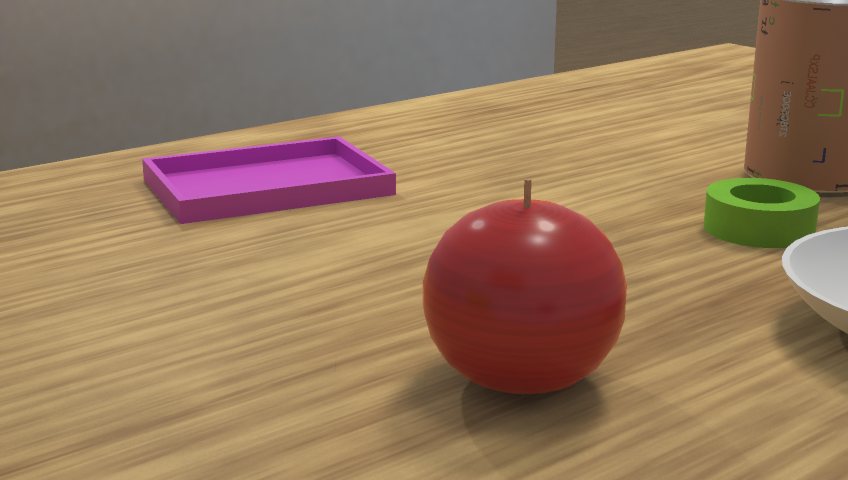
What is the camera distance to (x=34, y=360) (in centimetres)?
46.0

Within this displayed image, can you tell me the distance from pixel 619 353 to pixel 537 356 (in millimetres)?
75

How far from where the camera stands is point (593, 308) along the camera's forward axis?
0.404 meters

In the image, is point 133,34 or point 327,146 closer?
point 327,146

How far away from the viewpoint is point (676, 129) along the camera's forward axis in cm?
79.5

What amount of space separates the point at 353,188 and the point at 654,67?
426mm

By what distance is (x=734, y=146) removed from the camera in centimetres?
75.5

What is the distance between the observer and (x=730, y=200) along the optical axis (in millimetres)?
589

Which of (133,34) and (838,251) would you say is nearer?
(838,251)

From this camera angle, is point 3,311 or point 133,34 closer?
point 3,311

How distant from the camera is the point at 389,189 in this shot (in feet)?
2.149

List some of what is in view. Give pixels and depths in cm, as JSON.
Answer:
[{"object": "tray", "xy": [263, 174], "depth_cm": 68.4}]

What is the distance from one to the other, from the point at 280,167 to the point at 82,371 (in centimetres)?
26.7

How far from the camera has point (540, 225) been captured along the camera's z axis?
1.342ft

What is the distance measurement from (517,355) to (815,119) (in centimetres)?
31.4

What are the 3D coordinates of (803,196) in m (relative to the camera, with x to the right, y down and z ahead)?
(0.189, -0.022, 0.595)

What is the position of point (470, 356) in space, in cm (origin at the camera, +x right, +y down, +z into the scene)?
(1.6, 4.0, 41.0)

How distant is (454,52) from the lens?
1.198 m
